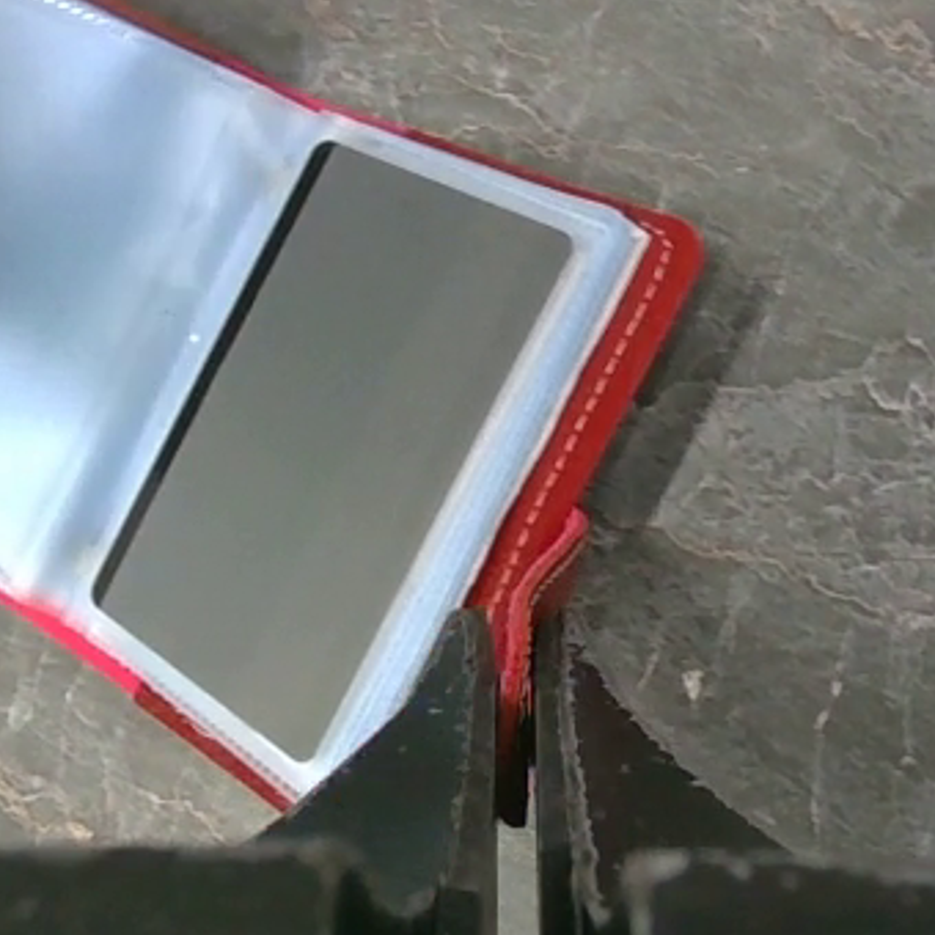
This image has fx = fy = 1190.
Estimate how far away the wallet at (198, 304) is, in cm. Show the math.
Physical size ≈ 10.1 cm
Opposite edges: (57, 637), (291, 88)
Size in the image = √((291 - 57)² + (637 - 88)²) = 597 px
Depth = focal length × physical size / size in the image = 1190 × 10.1 / 597 = 20.1 cm
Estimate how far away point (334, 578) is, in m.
0.178
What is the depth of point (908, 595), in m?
0.166
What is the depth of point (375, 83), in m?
0.205
